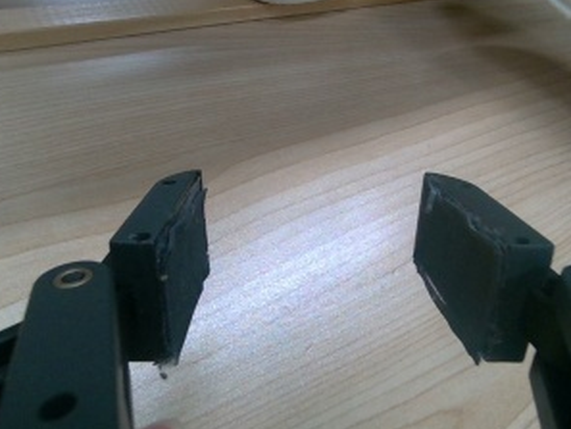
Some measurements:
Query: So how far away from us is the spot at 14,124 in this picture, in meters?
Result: 0.174m
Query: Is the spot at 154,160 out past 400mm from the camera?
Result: No
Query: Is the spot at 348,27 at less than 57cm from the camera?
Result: Yes
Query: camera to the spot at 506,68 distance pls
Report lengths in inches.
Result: 11.2in
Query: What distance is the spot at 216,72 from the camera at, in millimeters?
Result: 219mm
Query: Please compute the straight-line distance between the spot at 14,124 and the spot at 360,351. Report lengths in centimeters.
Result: 16.8cm
